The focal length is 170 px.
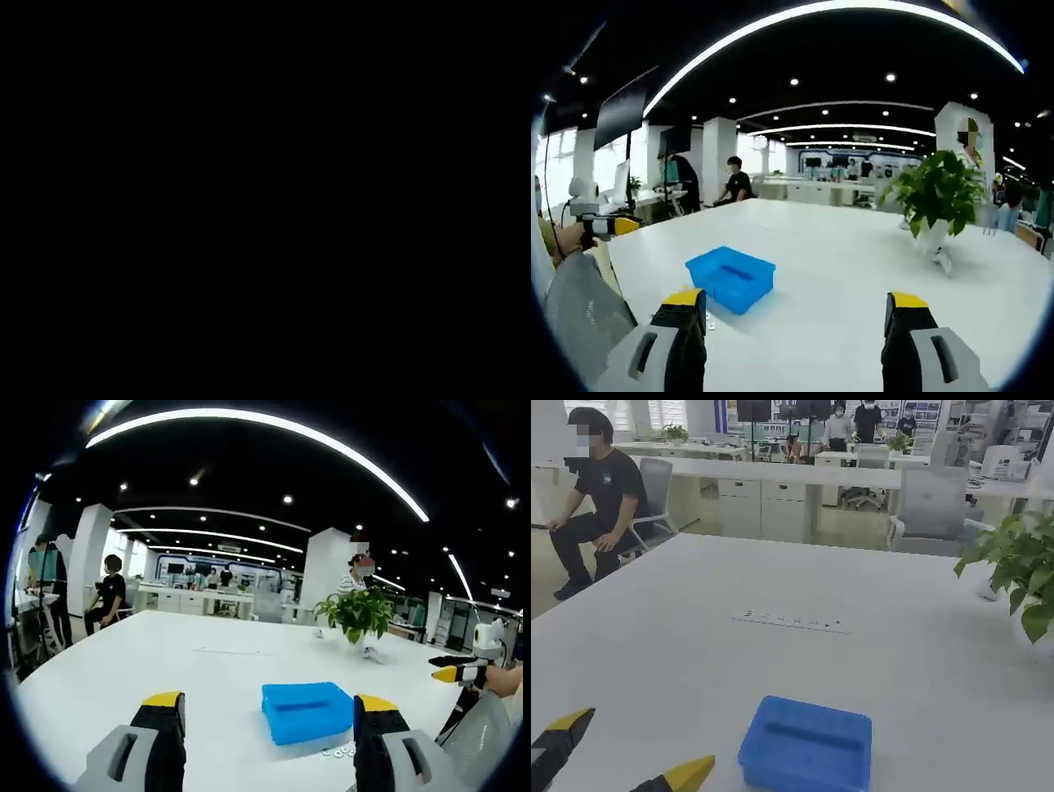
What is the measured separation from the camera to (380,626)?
0.673 m

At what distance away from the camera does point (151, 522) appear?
3.393m

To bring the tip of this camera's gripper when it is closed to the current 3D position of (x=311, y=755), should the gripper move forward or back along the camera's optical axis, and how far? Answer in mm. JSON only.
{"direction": "forward", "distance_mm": 79}

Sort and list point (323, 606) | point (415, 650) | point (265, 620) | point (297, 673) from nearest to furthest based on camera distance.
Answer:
point (297, 673) < point (323, 606) < point (415, 650) < point (265, 620)

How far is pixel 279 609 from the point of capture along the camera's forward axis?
8.068 feet

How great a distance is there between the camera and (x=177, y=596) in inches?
92.65

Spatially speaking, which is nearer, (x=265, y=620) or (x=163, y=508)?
(x=265, y=620)

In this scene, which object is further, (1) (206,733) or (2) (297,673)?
(2) (297,673)

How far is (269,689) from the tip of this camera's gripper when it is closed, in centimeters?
21.6

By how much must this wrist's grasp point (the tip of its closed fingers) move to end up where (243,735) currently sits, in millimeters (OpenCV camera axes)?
(-49, 143, 113)

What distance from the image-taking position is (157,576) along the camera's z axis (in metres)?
4.826

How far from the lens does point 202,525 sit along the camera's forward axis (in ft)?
13.239

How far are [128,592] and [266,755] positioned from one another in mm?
2325

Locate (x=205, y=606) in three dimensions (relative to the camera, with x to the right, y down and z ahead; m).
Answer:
(-1.134, -0.096, 2.813)

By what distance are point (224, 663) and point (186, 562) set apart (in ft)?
17.991

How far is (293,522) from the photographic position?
3419 millimetres

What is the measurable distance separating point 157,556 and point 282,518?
461.8 centimetres

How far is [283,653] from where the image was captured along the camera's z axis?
2.147ft

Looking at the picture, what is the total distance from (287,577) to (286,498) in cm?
280.4

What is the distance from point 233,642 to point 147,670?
1.301 feet

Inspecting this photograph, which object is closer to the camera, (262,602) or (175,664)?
(175,664)

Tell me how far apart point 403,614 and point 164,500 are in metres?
6.867

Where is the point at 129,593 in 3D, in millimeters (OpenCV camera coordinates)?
(-1786, -236, 1615)

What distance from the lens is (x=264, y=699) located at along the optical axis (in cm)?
27.8

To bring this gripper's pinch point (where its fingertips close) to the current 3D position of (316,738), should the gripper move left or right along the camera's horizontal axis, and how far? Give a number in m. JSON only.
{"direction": "right", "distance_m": 0.075}

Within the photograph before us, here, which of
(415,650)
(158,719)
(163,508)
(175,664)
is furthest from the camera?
(163,508)

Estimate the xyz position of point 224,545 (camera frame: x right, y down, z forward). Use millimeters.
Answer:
(-1498, -2125, 5040)
